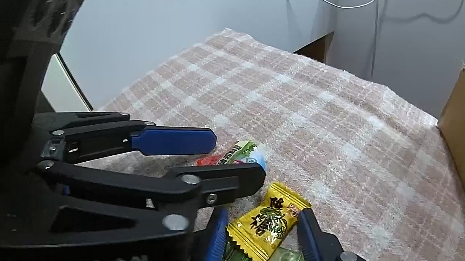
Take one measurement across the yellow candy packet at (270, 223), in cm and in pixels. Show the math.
Actual size ≈ 2.3 cm
Edges: (253, 209), (285, 236)
Size in the image = √((285 - 253)² + (236 - 209)²) = 42 px
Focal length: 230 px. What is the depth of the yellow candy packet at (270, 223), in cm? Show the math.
Distance = focal length · actual size / size in the image = 230 · 2.3 / 42 = 12.6 cm
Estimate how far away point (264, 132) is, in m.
0.17
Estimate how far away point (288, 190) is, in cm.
13.4
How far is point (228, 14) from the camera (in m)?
0.32
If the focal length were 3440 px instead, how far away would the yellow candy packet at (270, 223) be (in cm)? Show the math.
Distance = focal length · actual size / size in the image = 3440 · 2.3 / 42 = 188.4 cm
